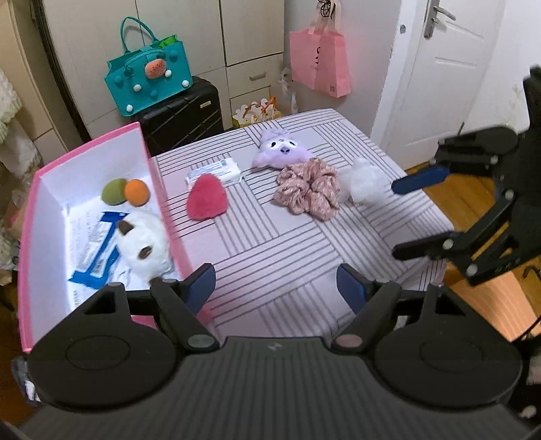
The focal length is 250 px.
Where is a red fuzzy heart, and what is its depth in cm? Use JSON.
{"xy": [207, 197], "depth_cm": 33.0}
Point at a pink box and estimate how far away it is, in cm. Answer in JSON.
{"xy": [68, 187], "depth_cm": 31.3}
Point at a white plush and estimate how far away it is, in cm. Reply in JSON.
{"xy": [149, 233], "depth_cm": 25.3}
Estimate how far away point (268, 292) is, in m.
0.285
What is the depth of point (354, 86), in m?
0.876
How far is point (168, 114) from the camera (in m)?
0.805
